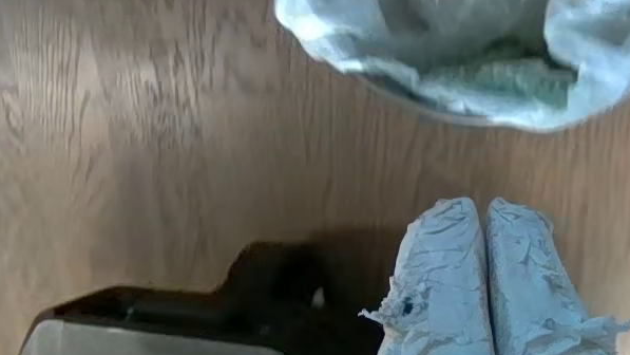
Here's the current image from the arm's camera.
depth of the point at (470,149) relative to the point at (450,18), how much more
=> It's 26.6 cm farther away.
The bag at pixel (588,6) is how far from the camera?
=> Maybe 29.3 cm.
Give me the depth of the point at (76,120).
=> I'd estimate 87.0 cm.
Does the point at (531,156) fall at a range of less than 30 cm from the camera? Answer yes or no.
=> No
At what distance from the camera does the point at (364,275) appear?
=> The depth is 72.5 cm.
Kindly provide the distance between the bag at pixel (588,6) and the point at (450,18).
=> Around 9.2 cm, point to point.
